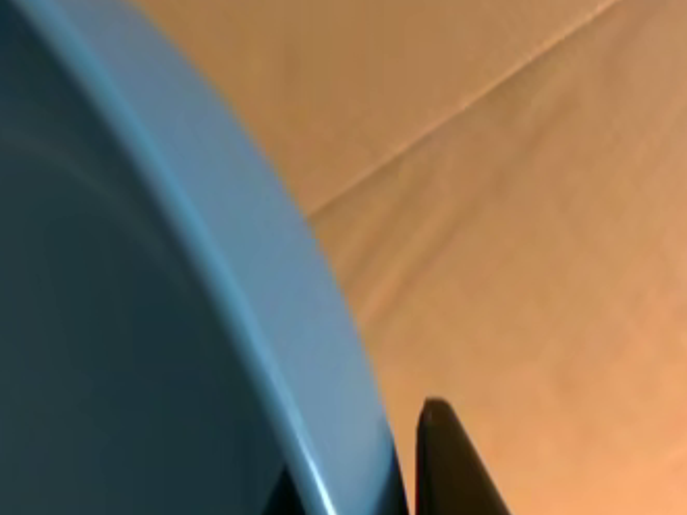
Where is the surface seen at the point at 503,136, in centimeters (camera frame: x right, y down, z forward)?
(9.3, -7.1, 38.2)

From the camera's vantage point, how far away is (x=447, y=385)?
0.48 m

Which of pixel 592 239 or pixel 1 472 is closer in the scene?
pixel 1 472

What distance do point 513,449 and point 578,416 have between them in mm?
56

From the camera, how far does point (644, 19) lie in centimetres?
33.3

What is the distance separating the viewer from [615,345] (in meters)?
0.43

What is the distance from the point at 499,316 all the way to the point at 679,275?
0.374ft

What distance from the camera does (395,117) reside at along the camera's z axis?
39.5 cm

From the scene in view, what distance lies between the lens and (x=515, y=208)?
0.40 metres

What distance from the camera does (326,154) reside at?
0.42m

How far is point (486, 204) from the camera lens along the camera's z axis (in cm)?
40.5

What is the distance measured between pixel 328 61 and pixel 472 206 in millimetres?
122

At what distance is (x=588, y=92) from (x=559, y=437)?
24.7 centimetres

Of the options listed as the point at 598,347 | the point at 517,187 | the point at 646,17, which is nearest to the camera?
the point at 646,17

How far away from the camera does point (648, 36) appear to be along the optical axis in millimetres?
336

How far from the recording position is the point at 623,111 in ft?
1.17

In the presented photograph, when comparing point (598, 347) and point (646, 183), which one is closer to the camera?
point (646, 183)

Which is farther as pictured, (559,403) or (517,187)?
(559,403)

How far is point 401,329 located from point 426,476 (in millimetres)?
392

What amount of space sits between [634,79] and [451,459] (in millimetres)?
331

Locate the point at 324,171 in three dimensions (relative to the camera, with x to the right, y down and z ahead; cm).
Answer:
(-1.1, -5.5, 42.3)

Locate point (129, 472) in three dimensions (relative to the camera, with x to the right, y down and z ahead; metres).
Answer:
(-0.040, 0.041, 0.134)

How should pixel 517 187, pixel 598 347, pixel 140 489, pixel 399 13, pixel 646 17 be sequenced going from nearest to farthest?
pixel 140 489
pixel 646 17
pixel 399 13
pixel 517 187
pixel 598 347
